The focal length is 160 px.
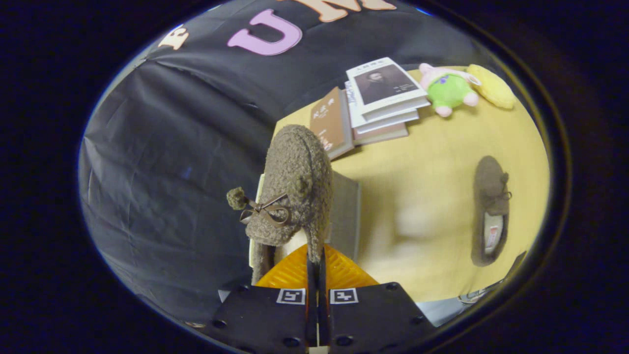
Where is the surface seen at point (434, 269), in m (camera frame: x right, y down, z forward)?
(0.230, 0.197, 0.212)

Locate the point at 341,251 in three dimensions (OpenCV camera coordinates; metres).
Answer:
(0.045, 0.156, 0.291)

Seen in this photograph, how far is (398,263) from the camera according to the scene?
0.877 feet

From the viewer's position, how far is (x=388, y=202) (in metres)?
0.335

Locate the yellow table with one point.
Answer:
[432,206]

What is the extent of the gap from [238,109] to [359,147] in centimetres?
78.7

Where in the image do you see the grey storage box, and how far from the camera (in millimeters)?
[345,216], 320 millimeters

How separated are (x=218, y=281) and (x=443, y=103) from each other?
116.6 cm

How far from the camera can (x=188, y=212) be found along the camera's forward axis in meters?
0.546

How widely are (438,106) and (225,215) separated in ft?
3.123

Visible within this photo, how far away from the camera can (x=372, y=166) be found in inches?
15.44

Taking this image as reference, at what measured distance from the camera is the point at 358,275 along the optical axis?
0.086 meters

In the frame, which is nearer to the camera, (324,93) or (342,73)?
(342,73)

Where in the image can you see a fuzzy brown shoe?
[295, 187]

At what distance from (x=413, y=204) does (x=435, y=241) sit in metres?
0.104

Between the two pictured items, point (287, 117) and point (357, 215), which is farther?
point (287, 117)

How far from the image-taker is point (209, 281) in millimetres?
507

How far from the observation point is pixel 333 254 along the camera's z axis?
11.8 cm

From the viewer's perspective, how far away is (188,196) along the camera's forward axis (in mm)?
558

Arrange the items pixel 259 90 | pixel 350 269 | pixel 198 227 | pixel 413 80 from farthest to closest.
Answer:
pixel 259 90 > pixel 198 227 > pixel 413 80 > pixel 350 269
